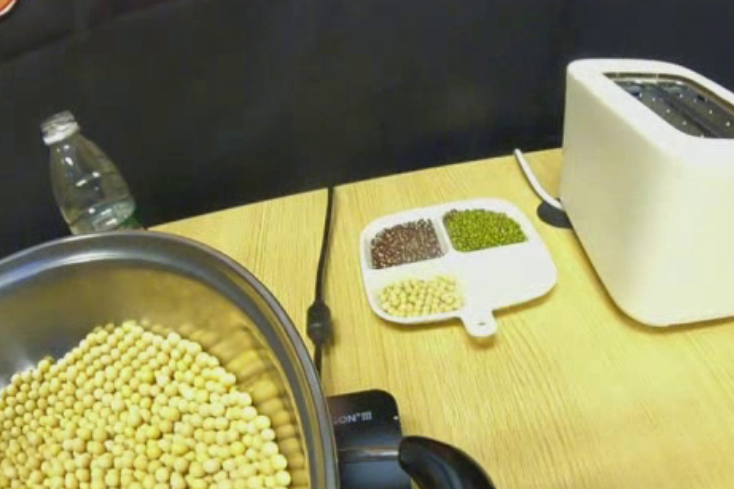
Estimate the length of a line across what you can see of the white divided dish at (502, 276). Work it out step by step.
Physical size: about 15.6 cm
Edge pixels: (364, 290), (548, 253)
Size in pixels = sqrt((548 - 364)^2 + (290 - 253)^2) = 188 px
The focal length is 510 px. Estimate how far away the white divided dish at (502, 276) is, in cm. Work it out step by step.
Depth = focal length * physical size / size in pixels = 510 * 15.6 / 188 = 42.3 cm
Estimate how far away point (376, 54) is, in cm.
50.3
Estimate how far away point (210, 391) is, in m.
0.204
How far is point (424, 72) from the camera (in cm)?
53.0
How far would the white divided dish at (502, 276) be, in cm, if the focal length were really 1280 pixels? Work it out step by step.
Depth = focal length * physical size / size in pixels = 1280 * 15.6 / 188 = 106.2 cm
